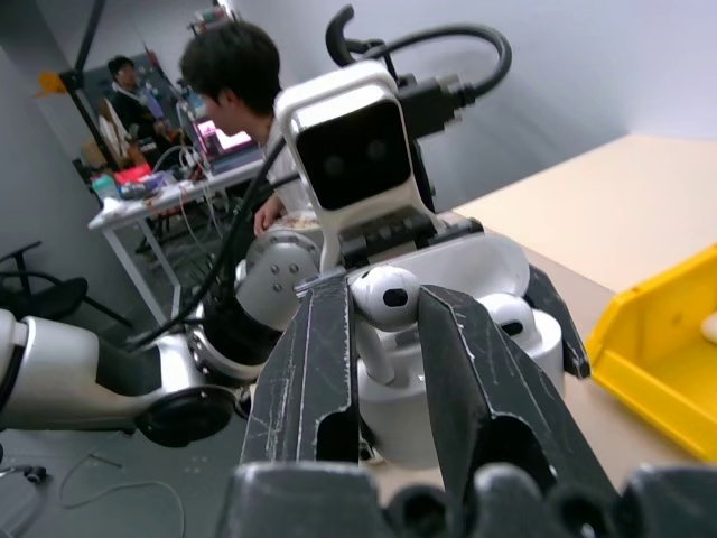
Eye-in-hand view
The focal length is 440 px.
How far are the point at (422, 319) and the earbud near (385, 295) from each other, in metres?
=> Straight line: 0.013 metres.
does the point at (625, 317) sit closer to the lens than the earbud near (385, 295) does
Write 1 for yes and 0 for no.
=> 0
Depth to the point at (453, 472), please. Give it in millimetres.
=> It's roughly 72 millimetres from the lens.
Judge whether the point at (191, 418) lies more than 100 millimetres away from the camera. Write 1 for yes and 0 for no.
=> 1
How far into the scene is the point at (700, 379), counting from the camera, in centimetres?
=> Looks like 31.6 centimetres.
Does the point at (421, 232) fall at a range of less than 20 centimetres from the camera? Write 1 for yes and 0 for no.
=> 1
